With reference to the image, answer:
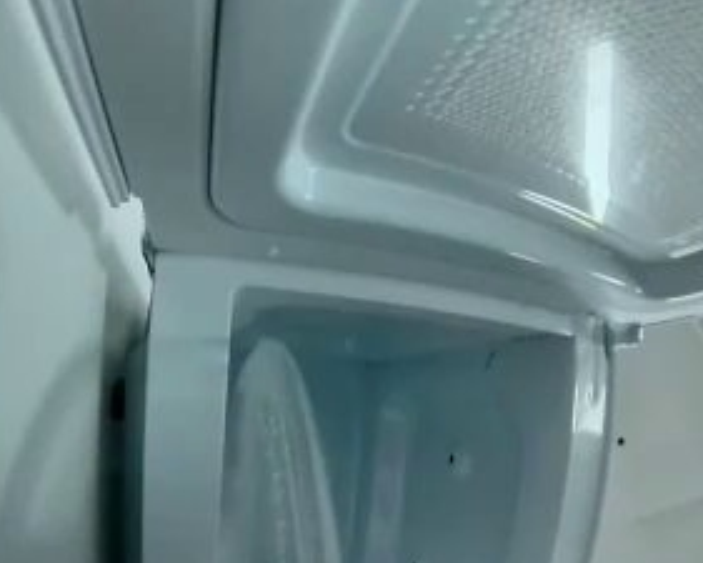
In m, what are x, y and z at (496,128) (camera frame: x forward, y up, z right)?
(0.089, 0.035, 0.033)

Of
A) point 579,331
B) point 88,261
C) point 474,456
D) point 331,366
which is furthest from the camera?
point 331,366

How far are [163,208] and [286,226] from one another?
0.033m

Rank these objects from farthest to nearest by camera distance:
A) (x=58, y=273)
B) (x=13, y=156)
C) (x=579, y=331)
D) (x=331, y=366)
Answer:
(x=331, y=366), (x=579, y=331), (x=58, y=273), (x=13, y=156)

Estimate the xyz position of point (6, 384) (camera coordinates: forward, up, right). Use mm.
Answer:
(56, -17, -71)

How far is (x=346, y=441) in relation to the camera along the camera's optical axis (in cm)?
37.8

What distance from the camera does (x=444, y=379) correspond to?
29.9cm

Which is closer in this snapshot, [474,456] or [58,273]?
[58,273]

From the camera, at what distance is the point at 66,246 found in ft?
0.285

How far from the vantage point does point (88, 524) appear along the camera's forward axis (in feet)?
0.301

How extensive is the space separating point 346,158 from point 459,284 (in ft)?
0.253

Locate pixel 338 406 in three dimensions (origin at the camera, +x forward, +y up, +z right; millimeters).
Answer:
(384, -129, -10)

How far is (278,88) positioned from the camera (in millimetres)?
64

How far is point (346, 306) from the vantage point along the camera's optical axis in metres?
0.159

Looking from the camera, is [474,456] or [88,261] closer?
[88,261]

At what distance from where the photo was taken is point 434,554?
0.881 ft

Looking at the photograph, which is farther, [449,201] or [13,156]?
[449,201]

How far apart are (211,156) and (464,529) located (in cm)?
29.1

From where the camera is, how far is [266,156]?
79 mm

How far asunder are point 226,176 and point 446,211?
60 mm

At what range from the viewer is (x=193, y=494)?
105 millimetres

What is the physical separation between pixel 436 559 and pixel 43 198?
1.139 ft

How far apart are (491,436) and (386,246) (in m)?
0.182
